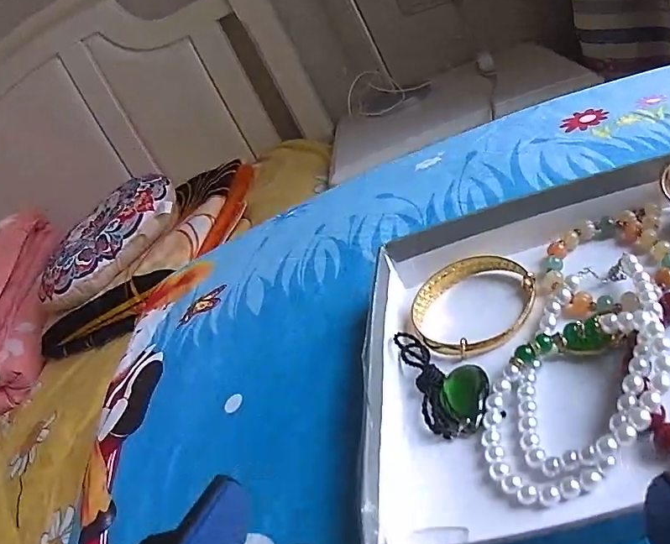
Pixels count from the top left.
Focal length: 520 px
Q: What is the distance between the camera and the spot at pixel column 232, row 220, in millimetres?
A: 1014
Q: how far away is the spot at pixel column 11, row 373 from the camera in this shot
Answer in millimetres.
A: 1002
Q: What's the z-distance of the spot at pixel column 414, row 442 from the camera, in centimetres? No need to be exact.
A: 20
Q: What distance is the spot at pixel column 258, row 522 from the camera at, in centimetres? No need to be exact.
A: 21
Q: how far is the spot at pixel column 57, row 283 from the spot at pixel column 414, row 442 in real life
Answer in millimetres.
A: 927
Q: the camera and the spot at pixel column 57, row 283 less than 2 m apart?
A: yep
